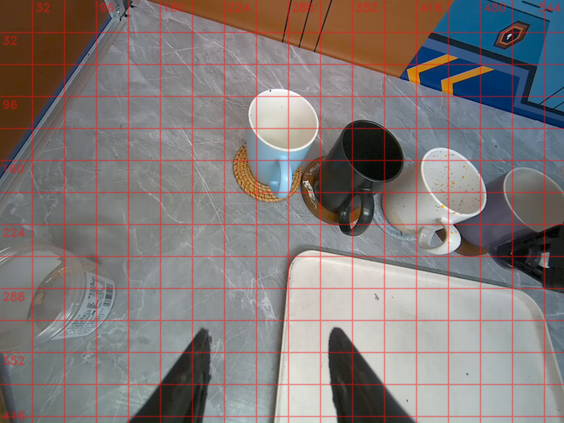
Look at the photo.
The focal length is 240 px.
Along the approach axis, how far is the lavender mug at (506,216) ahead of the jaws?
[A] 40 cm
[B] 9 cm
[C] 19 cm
C
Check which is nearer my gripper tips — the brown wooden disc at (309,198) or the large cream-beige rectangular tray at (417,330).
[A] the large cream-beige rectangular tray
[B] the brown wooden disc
B
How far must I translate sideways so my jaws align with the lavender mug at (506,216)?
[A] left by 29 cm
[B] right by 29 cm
B
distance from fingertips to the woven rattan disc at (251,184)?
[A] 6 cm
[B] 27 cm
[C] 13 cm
B
